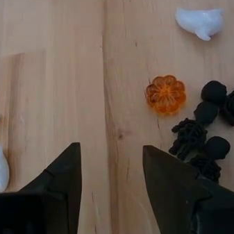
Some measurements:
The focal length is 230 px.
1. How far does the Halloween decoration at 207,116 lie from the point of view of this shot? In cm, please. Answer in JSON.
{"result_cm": 11.9}
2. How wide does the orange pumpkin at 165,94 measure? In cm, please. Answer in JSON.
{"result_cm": 2.3}
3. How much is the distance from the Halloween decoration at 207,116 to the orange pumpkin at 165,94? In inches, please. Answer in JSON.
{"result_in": 1.0}
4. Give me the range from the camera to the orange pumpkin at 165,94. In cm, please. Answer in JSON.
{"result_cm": 13.0}
